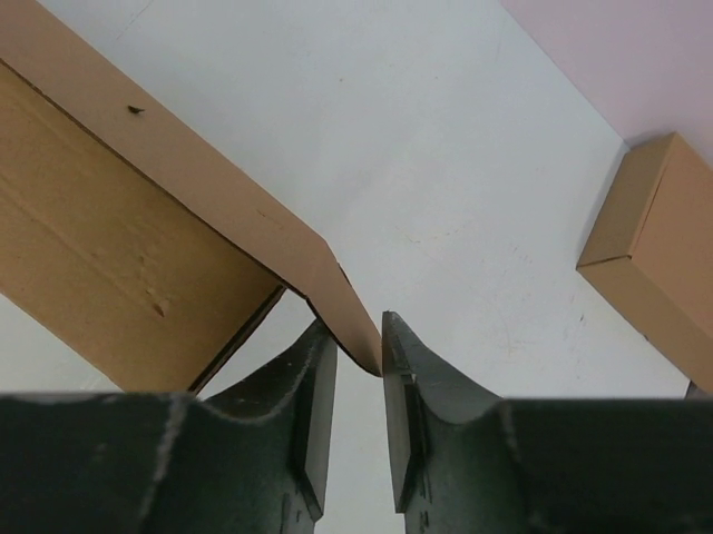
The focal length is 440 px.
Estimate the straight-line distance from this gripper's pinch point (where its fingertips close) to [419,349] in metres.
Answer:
0.048

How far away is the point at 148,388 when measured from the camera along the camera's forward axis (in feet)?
0.444

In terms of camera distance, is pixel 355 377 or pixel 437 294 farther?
pixel 437 294

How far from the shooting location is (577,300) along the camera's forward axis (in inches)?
17.97

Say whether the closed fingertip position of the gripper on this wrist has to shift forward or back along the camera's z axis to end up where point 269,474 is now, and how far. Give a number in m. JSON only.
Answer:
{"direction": "back", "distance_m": 0.096}

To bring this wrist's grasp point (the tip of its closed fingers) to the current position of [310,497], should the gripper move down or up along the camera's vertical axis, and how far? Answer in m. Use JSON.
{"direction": "down", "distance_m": 0.023}

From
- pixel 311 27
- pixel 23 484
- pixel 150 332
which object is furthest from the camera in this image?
pixel 311 27

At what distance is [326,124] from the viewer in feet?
1.255

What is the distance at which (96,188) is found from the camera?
140mm

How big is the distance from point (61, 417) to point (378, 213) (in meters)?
0.361

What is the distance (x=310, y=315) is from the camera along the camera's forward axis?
1.140 ft

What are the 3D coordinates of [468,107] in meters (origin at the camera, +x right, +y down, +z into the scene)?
(0.110, -0.167, 0.446)

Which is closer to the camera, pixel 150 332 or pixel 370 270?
pixel 150 332

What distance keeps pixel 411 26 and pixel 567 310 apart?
0.332 m

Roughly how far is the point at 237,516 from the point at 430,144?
0.411 meters

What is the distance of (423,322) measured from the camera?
38.4 cm

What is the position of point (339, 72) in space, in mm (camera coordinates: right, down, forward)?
(-20, -180, 396)

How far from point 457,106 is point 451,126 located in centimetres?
2.5

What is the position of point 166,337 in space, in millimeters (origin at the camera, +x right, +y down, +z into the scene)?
(-63, 22, 139)

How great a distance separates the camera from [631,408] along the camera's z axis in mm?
33

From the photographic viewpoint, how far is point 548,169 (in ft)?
1.554

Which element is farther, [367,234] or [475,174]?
[475,174]

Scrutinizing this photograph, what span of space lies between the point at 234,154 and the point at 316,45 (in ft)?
0.442

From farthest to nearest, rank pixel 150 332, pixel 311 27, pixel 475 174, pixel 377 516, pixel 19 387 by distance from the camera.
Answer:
pixel 475 174
pixel 311 27
pixel 377 516
pixel 19 387
pixel 150 332

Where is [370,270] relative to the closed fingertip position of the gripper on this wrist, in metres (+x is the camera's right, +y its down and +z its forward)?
(0.009, -0.016, 0.224)

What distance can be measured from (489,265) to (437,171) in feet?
0.339

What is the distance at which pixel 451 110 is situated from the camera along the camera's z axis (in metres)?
0.437
